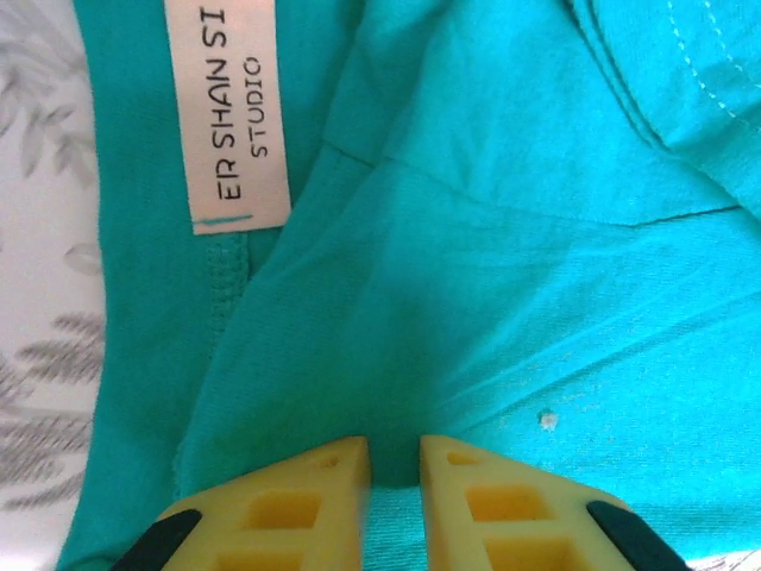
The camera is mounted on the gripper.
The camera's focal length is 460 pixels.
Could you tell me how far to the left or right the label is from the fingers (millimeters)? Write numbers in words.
Left twenty-eight millimetres.
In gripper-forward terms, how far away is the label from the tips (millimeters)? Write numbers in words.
Twelve millimetres.
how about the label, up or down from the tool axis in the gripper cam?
Up.
